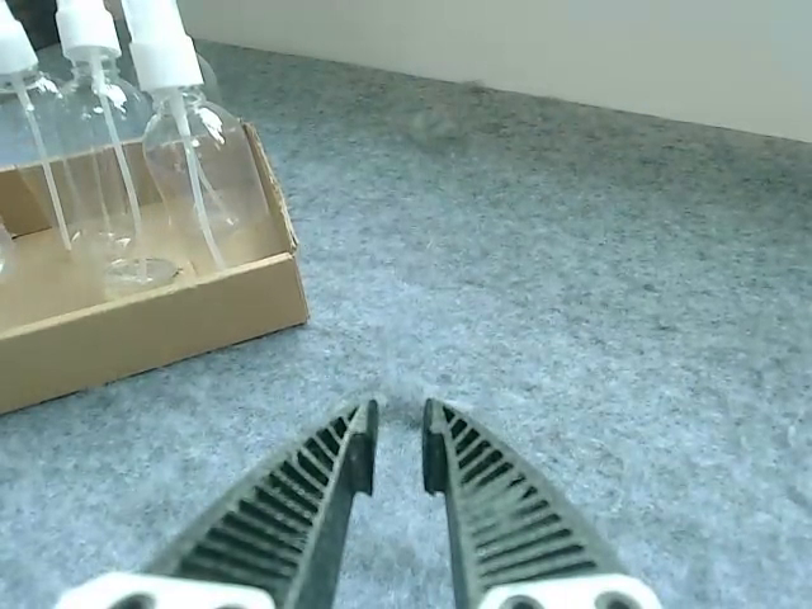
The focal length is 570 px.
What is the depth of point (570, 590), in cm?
7.2
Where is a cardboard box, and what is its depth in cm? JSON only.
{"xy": [69, 341], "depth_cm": 22.9}
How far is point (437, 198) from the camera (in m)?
0.34
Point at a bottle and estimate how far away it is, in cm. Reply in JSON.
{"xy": [201, 165], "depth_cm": 22.8}
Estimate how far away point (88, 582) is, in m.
0.19
